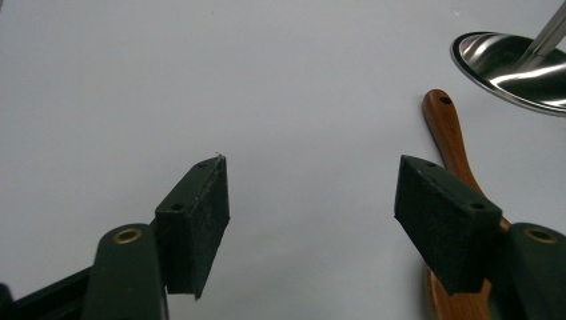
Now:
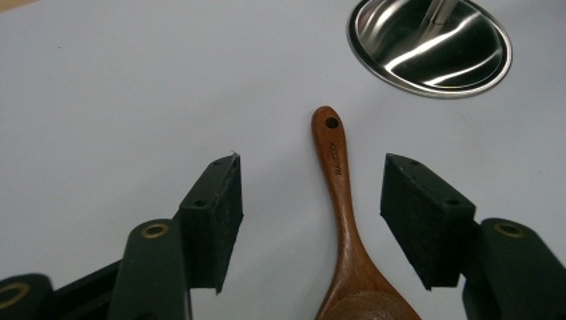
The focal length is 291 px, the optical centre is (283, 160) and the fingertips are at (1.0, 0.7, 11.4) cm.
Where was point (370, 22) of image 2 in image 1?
[474, 46]
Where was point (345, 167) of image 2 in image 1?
[458, 132]
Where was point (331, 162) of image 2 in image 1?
[447, 125]
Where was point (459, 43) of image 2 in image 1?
[564, 74]
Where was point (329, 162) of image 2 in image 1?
[444, 125]
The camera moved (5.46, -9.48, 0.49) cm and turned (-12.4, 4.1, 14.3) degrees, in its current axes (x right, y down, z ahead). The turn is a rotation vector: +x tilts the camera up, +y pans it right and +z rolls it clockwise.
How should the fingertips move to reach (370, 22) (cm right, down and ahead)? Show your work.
Same point in image 1: (474, 46)
Lens distortion: small
Corrected for the turn = (474, 46) rotated by (12.4, -4.1, -14.3) degrees = (424, -75)
Parallax in y = -75 - 22 = -97 px
Pixels from centre = -75 - 160 = -235 px
Depth = (focal length × move down - pixels from centre × move ahead) / parallax = (291 × (-9.48) - (-235) × 0.49) / (-97) = (-2758.68 - (-115.15)) / (-97) = -2643.53 / (-97) = 27.3 cm
Right of the camera ≈ 8.2 cm
Down from the camera ≈ -13.1 cm
Offset = (right, down, depth) - fingertips = (8.2, -13.1, 27.3) - (1.0, 0.7, 11.4) = (7.2, -13.8, 15.9) cm
Is that point where the fingertips would close? no
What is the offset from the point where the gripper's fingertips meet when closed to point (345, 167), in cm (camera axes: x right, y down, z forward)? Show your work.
Same point in image 1: (458, 132)
Lens distortion: small
Corrected for the turn = (458, 132) rotated by (12.4, -4.1, -14.3) degrees = (420, 27)
Parallax in y = 27 - 167 = -140 px
Pixels from centre = 27 - 160 = -133 px
Depth = (focal length × move down - pixels from centre × move ahead) / parallax = (291 × (-9.48) - (-133) × 0.49) / (-140) = (-2758.68 - (-65.17)) / (-140) = -2693.51 / (-140) = 19.2 cm
Right of the camera = (x - centre x) × depth / focal length = (345 - 283) × 19.2 / 291 = 4.1 cm
Down from the camera = (y - centre y) × depth / focal length = (167 - 160) × 19.2 / 291 = 0.5 cm
Offset = (right, down, depth) - fingertips = (4.1, 0.5, 19.2) - (1.0, 0.7, 11.4) = (3.1, -0.2, 7.8) cm
Is that point where the fingertips would close? no
